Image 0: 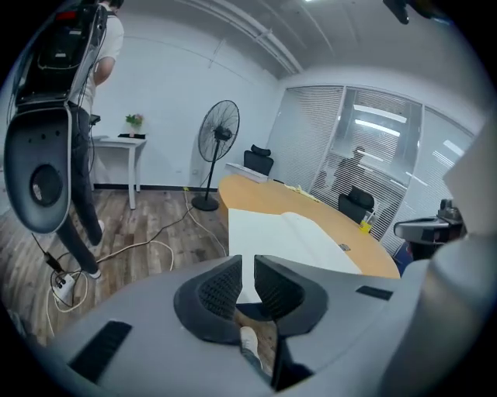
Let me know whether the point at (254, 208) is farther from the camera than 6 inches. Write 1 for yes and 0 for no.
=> 1
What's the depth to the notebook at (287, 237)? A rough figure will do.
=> Somewhere near 9 inches.
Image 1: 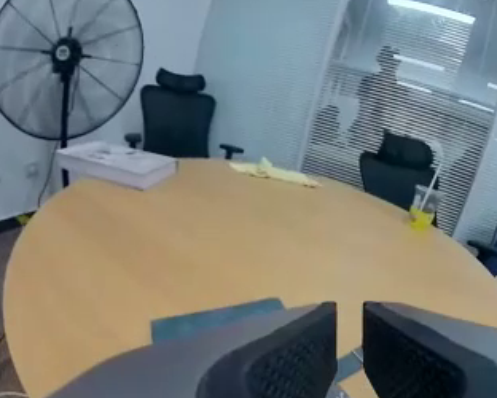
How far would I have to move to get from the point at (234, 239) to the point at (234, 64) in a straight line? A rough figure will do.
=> roughly 64 inches
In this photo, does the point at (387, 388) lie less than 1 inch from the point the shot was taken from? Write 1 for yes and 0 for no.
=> 0
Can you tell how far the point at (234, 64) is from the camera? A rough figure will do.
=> Estimated at 66 inches.
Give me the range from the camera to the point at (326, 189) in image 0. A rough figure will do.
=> I'd say 53 inches.
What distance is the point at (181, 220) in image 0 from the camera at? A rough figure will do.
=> About 47 inches.
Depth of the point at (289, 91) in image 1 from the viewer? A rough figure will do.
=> Somewhere near 58 inches.
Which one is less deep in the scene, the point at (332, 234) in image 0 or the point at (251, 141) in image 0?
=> Pretty sure it's the point at (332, 234) in image 0.
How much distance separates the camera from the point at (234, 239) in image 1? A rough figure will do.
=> The camera is 17 inches from the point at (234, 239) in image 1.
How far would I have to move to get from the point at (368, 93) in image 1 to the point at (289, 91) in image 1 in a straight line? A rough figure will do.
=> They're about 20 inches apart.
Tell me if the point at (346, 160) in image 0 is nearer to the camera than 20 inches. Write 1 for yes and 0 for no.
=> 0
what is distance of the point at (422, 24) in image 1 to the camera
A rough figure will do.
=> It's 36 inches away.
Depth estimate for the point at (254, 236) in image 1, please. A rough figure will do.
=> The camera is 18 inches from the point at (254, 236) in image 1.
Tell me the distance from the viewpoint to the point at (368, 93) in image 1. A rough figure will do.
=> Approximately 48 inches.
